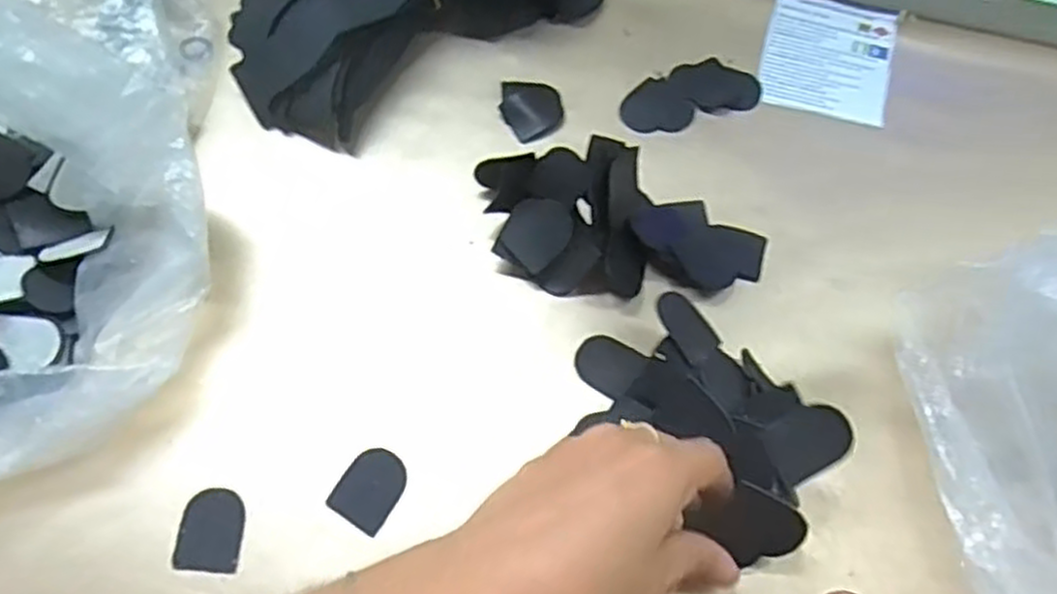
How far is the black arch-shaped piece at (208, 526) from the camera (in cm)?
33.5
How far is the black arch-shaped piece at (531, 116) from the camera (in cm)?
43.9
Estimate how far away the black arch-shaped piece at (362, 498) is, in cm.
34.6
